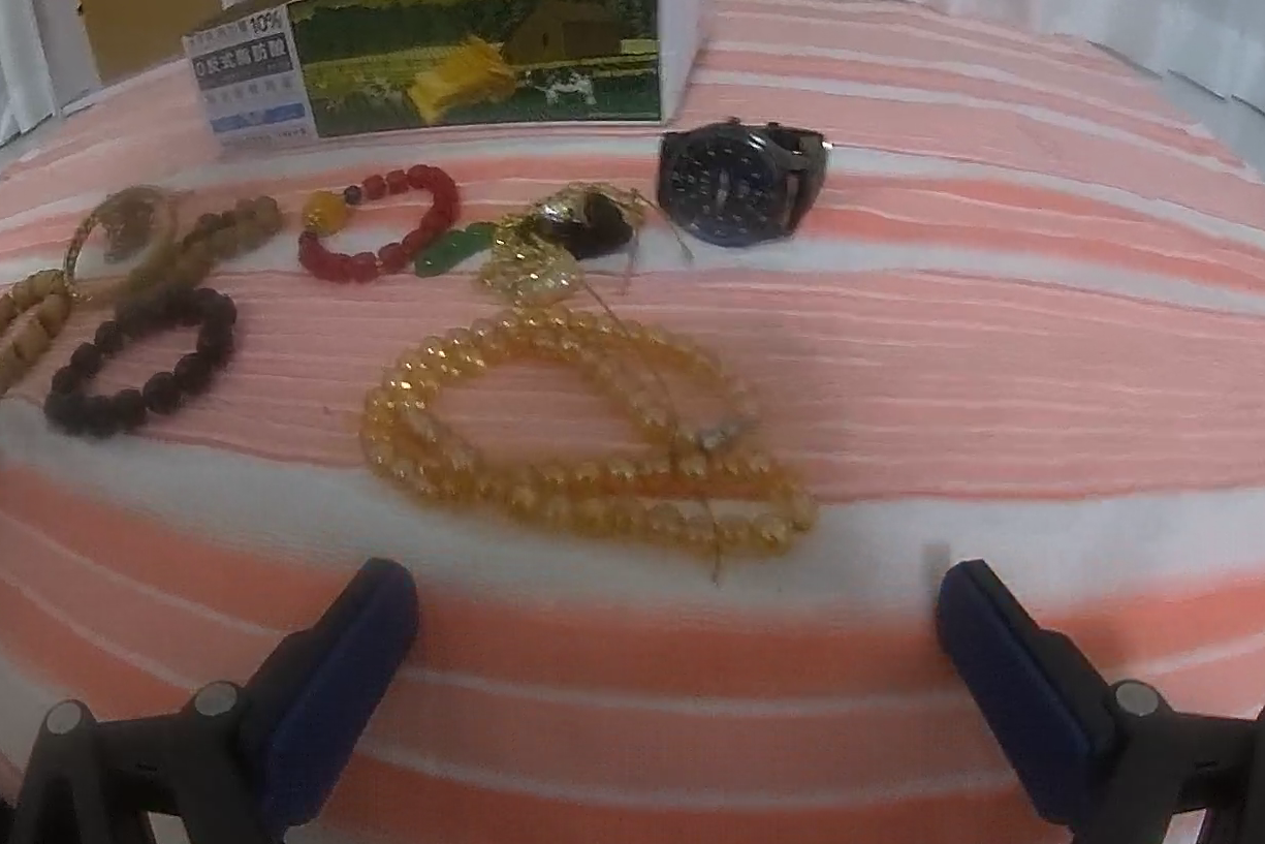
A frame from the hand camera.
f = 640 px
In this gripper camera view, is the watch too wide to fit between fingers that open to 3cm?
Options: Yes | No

Yes

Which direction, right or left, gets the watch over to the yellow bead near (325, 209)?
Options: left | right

left

